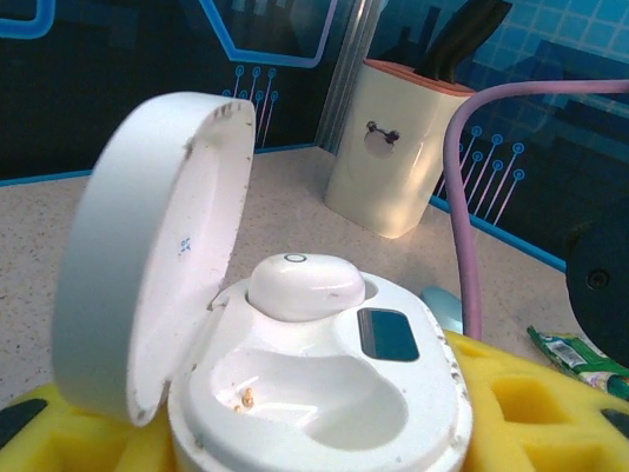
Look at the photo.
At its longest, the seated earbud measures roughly 2.0 cm.
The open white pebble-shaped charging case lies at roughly 5.7 cm from the camera.
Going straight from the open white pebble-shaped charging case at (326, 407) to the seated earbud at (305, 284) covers 2.2 cm.
